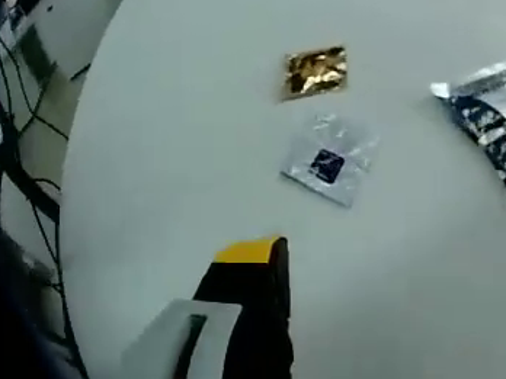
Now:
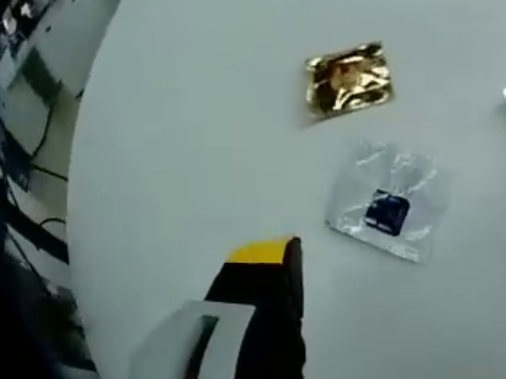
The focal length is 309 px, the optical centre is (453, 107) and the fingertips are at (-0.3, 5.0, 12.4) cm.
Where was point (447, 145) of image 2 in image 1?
[382, 125]
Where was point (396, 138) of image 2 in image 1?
[343, 115]
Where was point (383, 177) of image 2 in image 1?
[328, 140]
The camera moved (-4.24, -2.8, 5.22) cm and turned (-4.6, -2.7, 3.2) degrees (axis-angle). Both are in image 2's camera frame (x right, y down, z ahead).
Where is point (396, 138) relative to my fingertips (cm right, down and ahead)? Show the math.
Match in image 1: (343, 115)
Lens distortion: small
Corrected for the turn = (343, 115) rotated by (4.6, 2.7, -3.2) degrees = (359, 96)
Parallax in y = 96 - 138 = -42 px
Pixels from centre = 96 - 107 = -11 px
Depth = (focal length × move down - pixels from centre × move ahead) / parallax = (309 × (-2.8) - (-11) × 5.22) / (-42) = (-865.2 - (-57.42)) / (-42) = -807.78 / (-42) = 19.2 cm
Right of the camera = (x - centre x) × depth / focal length = (396 - 453) × 19.2 / 309 = -3.5 cm
Down from the camera = (y - centre y) × depth / focal length = (138 - 107) × 19.2 / 309 = 1.9 cm
Offset = (right, down, depth) - fingertips = (-3.5, 1.9, 19.2) - (-0.3, 5.0, 12.4) = (-3.2, -3.1, 6.8) cm
Between the fingers? no
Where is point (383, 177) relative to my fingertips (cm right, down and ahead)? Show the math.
Match in image 1: (328, 140)
Lens distortion: small
Corrected for the turn = (328, 140) rotated by (4.6, 2.7, -3.2) degrees = (347, 121)
Parallax in y = 121 - 177 = -56 px
Pixels from centre = 121 - 107 = 14 px
Depth = (focal length × move down - pixels from centre × move ahead) / parallax = (309 × (-2.8) - 14 × 5.22) / (-56) = (-865.2 - 73.08) / (-56) = -938.28 / (-56) = 16.8 cm
Right of the camera ≈ -4.0 cm
Down from the camera ≈ 3.9 cm
Offset = (right, down, depth) - fingertips = (-4.0, 3.9, 16.8) - (-0.3, 5.0, 12.4) = (-3.7, -1.1, 4.4) cm
Between the fingers? no
